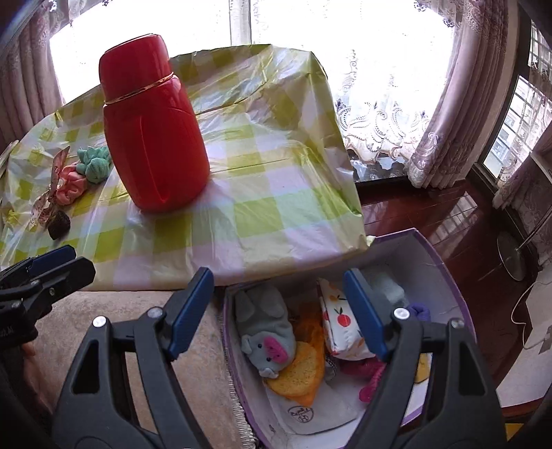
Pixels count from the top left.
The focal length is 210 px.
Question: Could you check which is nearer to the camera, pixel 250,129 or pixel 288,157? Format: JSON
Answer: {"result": "pixel 288,157"}

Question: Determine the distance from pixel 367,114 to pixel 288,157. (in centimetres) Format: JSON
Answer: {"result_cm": 75.1}

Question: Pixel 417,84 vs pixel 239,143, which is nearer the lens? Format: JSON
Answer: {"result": "pixel 239,143"}

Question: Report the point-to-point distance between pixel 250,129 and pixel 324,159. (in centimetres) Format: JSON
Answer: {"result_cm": 18.5}

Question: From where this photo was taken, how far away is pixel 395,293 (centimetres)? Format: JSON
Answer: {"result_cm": 27.6}

